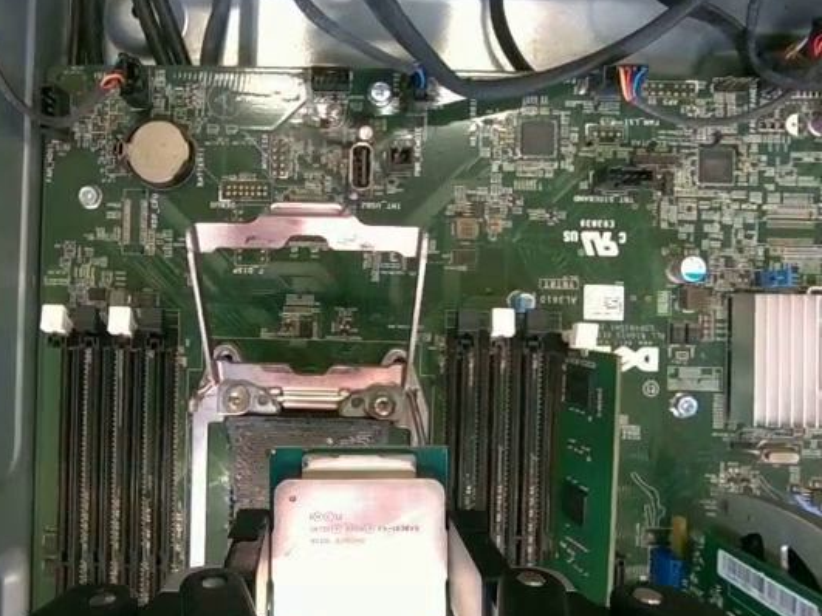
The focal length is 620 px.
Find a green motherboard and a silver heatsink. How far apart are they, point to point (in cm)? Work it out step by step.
Green motherboard: pixel (565, 209), depth ≈ 19.9 cm
Silver heatsink: pixel (776, 392), depth ≈ 18.5 cm
Difference in the image plane ≈ 8.2 cm
Depth difference = 19.9 - 18.5 = 1.4 cm
Distance = √(difference in the image plane² + depth difference²) = √(8.2² + 1.4²) = 8.3 cm
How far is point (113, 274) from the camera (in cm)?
20.1
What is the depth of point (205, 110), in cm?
20.2
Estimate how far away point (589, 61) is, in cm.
19.0
